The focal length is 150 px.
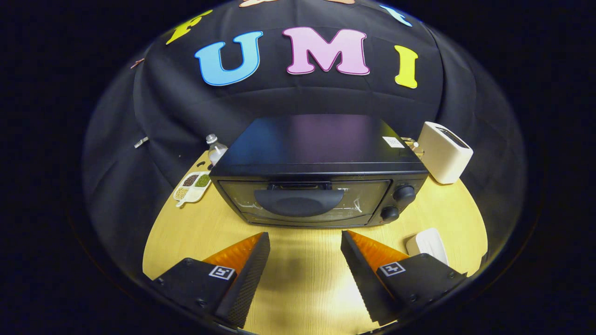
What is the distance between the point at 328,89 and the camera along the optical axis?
0.57 meters

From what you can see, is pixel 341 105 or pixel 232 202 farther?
pixel 341 105

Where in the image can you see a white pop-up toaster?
(444, 151)

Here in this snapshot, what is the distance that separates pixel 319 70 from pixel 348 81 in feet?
0.45

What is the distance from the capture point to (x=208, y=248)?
0.26 meters

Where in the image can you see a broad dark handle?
(298,202)

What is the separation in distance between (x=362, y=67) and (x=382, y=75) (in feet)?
0.36

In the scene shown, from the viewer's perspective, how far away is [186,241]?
10.73 inches

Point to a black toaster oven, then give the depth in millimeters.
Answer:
(321, 158), 188 millimeters

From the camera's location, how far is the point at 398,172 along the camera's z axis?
159 millimetres

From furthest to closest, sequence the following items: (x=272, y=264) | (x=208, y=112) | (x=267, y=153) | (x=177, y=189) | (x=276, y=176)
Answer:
1. (x=208, y=112)
2. (x=177, y=189)
3. (x=272, y=264)
4. (x=267, y=153)
5. (x=276, y=176)

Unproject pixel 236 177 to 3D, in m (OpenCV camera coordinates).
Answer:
(-0.082, 0.005, 0.177)

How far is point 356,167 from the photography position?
0.560ft

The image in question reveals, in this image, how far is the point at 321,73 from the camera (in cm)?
51.6

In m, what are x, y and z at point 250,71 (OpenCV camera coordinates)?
(-0.226, -0.512, 0.493)

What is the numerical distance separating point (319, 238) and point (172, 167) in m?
0.93

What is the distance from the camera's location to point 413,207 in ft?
1.01

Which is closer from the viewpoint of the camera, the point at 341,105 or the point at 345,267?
the point at 345,267

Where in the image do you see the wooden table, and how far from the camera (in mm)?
[298, 274], 221 mm

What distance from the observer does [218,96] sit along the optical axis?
55.2 cm

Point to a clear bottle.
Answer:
(215, 150)

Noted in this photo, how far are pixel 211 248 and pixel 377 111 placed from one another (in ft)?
2.90
